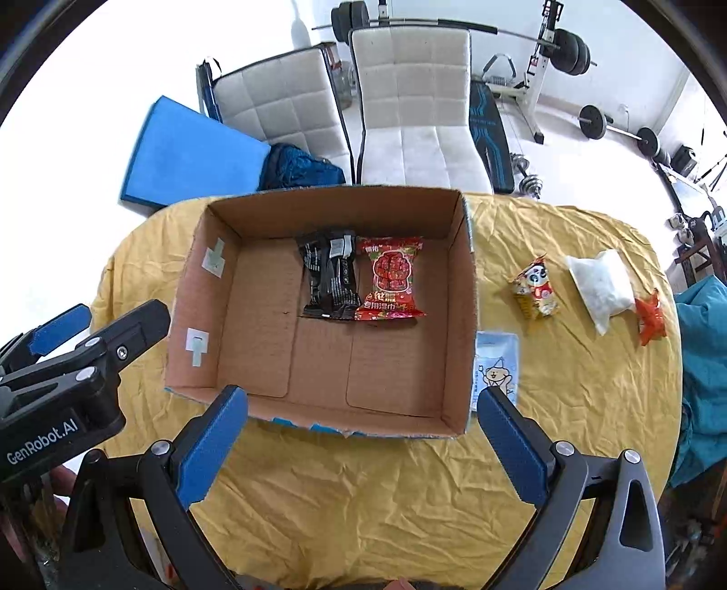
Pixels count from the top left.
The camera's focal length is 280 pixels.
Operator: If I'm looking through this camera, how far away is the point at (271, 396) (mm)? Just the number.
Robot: 346
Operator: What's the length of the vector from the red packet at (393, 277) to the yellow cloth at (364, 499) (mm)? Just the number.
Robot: 287
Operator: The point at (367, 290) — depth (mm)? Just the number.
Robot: 357
